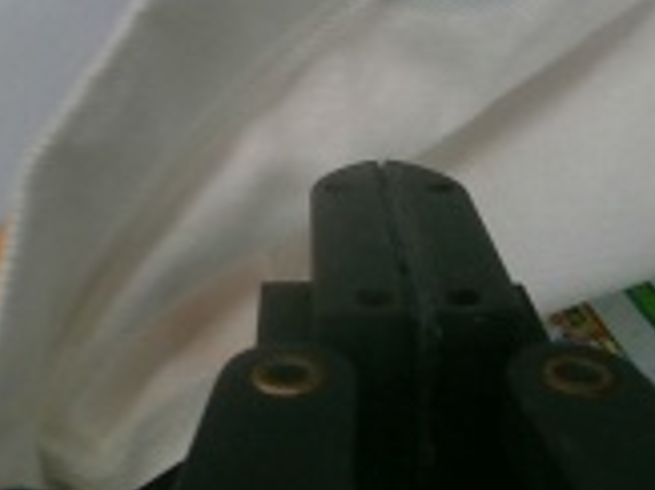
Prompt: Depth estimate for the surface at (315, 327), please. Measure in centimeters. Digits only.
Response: 8.1

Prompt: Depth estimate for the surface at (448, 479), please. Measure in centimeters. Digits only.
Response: 8.2

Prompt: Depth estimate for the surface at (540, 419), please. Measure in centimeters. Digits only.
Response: 6.8

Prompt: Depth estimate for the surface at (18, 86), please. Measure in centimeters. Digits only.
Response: 22.3

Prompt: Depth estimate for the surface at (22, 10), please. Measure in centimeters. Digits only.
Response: 23.2

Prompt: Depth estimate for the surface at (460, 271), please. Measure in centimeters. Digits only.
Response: 8.5

